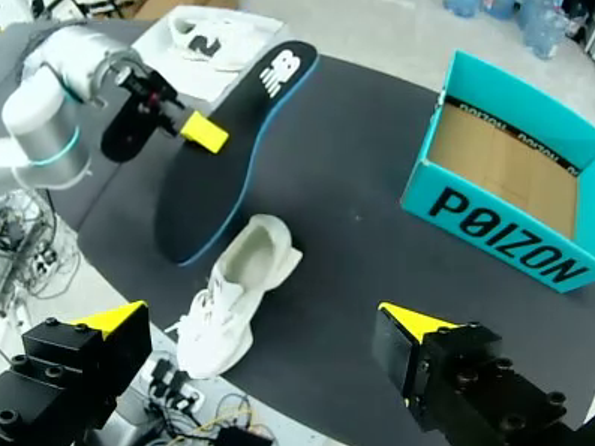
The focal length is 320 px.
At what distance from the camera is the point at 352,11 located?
1892 millimetres

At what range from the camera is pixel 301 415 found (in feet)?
1.471

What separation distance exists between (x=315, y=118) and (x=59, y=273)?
163.5 cm

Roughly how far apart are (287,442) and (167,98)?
46.15 inches

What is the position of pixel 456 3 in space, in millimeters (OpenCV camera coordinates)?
(1232, -1563, 1712)

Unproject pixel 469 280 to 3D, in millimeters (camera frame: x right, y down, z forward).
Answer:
(303, 105, 493)

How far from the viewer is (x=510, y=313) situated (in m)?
0.462

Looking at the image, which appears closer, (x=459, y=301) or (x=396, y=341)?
(x=396, y=341)

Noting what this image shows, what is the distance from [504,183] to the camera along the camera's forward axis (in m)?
0.539

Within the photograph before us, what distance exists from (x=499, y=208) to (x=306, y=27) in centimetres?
198.5

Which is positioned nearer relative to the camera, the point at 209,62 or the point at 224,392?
the point at 209,62

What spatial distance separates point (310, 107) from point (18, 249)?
1.912 meters

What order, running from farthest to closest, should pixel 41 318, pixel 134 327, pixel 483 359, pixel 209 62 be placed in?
pixel 41 318
pixel 209 62
pixel 134 327
pixel 483 359

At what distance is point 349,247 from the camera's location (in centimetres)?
53.7

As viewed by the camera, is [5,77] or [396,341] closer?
[396,341]

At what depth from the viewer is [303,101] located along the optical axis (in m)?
0.651

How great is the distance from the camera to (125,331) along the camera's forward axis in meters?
0.083

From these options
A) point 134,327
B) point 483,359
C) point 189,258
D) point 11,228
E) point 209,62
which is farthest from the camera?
point 11,228

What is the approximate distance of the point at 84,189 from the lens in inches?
25.16

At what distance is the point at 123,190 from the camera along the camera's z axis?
624 millimetres

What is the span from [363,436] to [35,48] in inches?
70.84

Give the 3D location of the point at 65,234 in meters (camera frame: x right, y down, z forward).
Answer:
(-1.314, 0.092, 1.463)

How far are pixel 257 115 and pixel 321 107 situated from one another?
396mm
